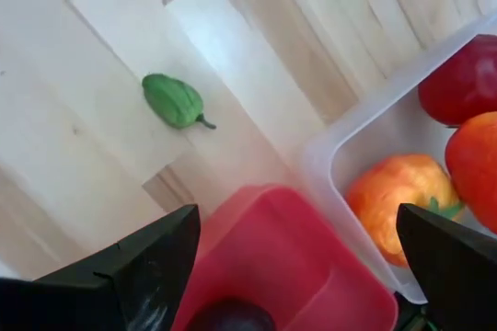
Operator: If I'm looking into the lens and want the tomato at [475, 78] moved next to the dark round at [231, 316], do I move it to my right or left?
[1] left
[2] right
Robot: [2]
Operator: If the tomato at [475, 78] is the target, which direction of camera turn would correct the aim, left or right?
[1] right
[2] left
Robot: [1]
